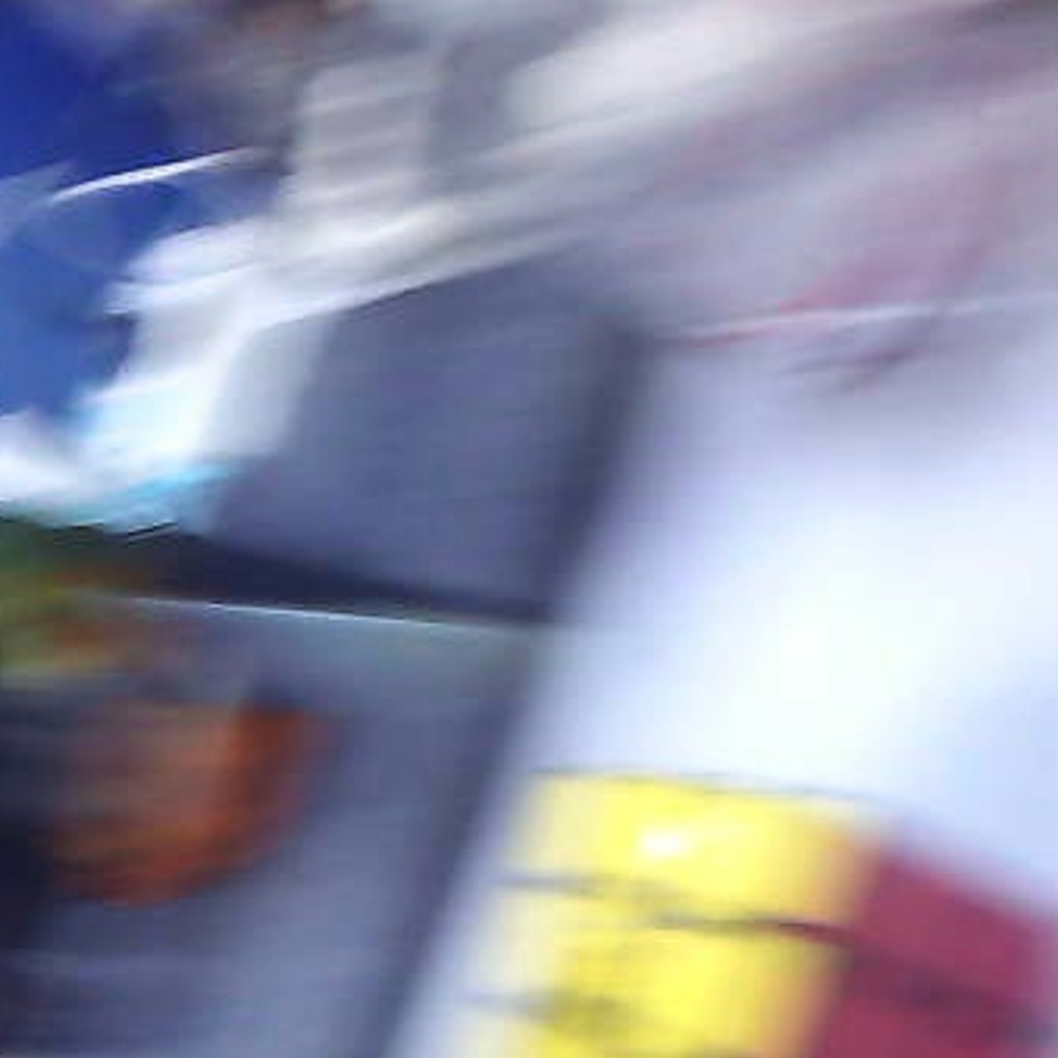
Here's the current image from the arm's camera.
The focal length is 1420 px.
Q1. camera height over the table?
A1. 19.3 centimeters

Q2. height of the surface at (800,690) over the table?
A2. 0.0 centimeters

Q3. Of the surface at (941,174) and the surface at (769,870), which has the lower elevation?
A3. the surface at (941,174)

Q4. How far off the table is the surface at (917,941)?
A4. 2.9 centimeters

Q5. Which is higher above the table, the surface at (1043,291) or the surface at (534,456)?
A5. the surface at (534,456)

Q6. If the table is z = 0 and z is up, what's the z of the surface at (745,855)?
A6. 5.8 centimeters

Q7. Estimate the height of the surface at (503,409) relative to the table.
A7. 2.3 centimeters

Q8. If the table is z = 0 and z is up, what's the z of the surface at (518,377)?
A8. 2.2 centimeters

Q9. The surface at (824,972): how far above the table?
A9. 4.5 centimeters

